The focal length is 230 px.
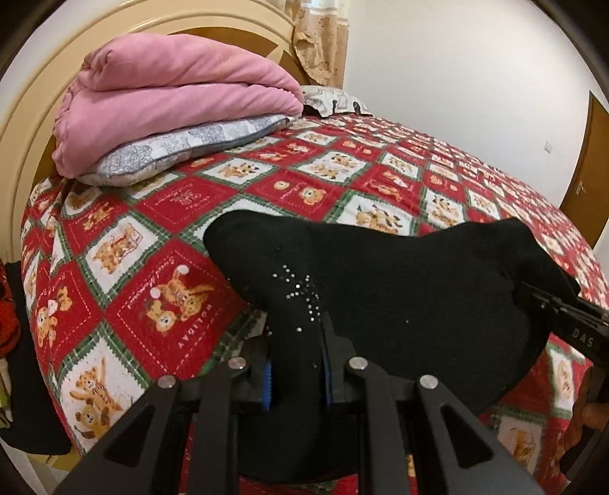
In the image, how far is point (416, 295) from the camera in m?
0.135

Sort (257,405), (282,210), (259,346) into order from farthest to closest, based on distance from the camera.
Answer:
(282,210), (259,346), (257,405)

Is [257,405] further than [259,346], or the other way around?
[259,346]

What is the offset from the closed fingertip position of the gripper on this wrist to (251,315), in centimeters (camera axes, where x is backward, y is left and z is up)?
(-1.4, 3.0, -0.1)

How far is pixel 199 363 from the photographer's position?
119mm

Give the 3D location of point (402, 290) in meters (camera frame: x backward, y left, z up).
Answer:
(-0.137, -0.067, -0.019)

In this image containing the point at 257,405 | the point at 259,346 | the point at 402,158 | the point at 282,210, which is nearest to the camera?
the point at 257,405

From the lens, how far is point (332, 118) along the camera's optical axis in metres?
0.722

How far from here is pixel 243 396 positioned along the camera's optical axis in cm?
6.6

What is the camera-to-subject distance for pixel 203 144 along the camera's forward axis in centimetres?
30.6

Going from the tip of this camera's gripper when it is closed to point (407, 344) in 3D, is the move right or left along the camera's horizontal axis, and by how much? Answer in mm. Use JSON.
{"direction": "right", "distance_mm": 63}

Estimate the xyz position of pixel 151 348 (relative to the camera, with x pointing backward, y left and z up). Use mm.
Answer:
(-121, 94, -57)

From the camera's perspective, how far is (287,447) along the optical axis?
7.3cm

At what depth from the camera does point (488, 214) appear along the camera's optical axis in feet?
1.059

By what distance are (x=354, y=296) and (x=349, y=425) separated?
0.075 metres

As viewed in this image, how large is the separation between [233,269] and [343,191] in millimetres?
194

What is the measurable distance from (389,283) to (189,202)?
0.209m

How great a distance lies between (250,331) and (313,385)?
0.060 m

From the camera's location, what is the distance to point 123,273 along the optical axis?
156mm

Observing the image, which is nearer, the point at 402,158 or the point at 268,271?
the point at 268,271

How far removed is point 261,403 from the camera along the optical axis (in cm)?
6.4

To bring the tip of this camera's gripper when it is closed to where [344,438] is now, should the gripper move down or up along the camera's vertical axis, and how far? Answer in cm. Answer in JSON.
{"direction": "down", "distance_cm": 4.2}

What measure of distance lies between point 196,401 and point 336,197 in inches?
9.59

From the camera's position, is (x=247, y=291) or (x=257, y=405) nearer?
(x=257, y=405)

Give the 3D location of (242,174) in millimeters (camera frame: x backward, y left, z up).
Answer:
(-285, 72, 112)

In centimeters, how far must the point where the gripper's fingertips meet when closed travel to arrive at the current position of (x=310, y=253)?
4.1

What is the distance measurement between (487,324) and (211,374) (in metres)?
0.163
